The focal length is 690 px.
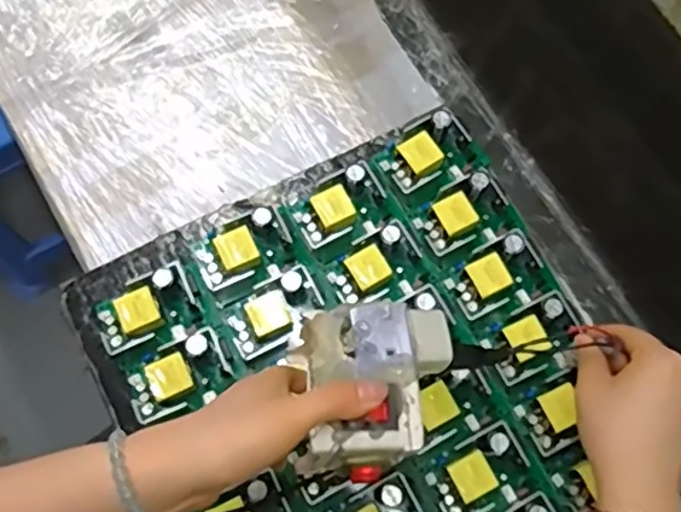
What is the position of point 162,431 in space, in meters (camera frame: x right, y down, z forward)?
(-0.093, 0.092, 0.359)

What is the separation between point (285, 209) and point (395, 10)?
324mm

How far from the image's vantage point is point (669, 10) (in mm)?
324

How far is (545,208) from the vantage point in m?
0.72

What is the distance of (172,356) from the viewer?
51.7 centimetres

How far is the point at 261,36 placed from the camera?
74.8 centimetres

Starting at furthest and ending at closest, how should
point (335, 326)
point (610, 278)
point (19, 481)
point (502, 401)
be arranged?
point (610, 278) > point (502, 401) > point (335, 326) > point (19, 481)

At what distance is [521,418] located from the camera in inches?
20.87

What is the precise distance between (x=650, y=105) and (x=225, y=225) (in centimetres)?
46.4

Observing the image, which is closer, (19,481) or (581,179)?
(19,481)

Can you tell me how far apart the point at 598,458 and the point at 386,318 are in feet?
0.50

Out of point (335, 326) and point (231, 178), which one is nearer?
point (335, 326)

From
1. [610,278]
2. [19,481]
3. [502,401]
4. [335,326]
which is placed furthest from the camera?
[610,278]

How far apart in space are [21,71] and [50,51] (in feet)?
0.12

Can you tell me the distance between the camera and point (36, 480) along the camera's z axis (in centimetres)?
34.1

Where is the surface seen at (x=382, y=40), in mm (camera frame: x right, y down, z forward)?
(46, -238, 756)

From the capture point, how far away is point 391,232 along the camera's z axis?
1.762ft

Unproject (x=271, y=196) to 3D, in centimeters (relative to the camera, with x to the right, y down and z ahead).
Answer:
(-5.8, -5.0, 57.6)

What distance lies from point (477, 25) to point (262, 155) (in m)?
0.28

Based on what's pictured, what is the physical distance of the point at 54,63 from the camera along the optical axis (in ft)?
2.40

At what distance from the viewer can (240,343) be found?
20.71 inches

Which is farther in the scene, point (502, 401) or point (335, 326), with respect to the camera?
point (502, 401)

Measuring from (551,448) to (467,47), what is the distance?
0.45 metres
